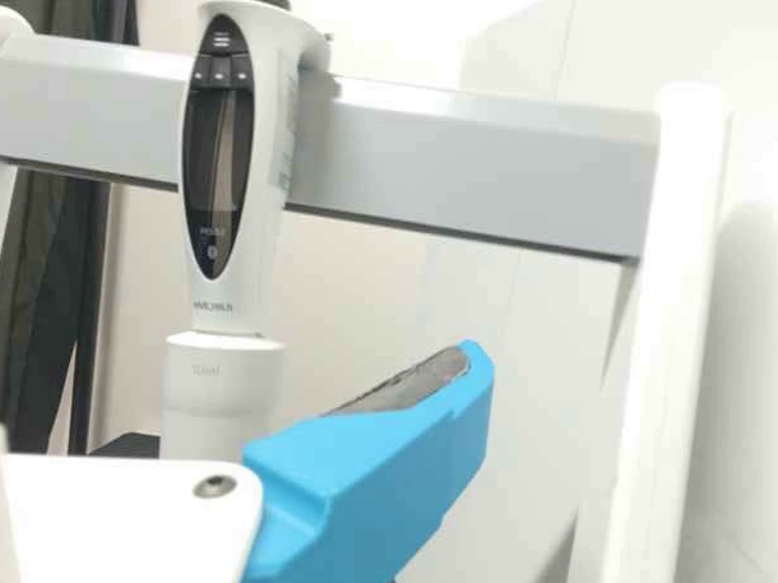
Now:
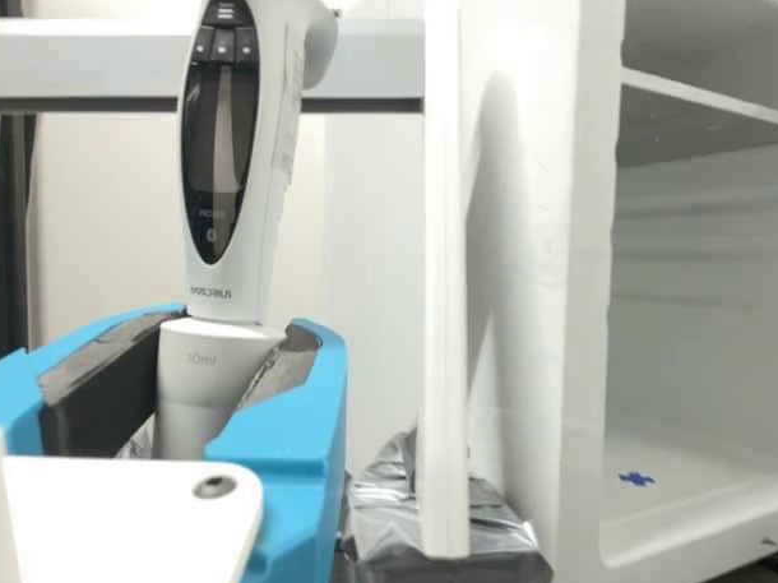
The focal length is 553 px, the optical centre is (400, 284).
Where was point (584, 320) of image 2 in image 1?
out of view
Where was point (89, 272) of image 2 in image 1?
[168, 239]
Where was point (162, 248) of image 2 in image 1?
hidden
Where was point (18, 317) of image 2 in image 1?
[93, 275]
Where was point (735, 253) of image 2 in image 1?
out of view
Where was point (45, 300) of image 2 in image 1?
[121, 261]
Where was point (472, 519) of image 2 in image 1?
out of view
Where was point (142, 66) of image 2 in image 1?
hidden
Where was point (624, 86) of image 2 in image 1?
out of view
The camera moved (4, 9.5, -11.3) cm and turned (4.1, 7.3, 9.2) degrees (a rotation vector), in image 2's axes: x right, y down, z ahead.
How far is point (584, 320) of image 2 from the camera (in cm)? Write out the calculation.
Same point in image 1: out of view, so can't triangulate
Depth ≈ 29.4 cm
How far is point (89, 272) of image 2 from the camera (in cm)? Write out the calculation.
Same point in image 1: (168, 239)
Lens distortion: small
Corrected for the turn = (168, 239) rotated by (-4.1, -7.3, -9.2) degrees = (79, 323)
Disparity in y = 323 − 272 = 51 px
Pixels from centre = 323 − 284 = 39 px
Depth = (focal length × move down − pixels from centre × move ahead) / disparity = (553 × 9.5 − 39 × (-11.3)) / 51 = (5253.5 − (-440.7)) / 51 = 5694.2 / 51 = 111.7 cm
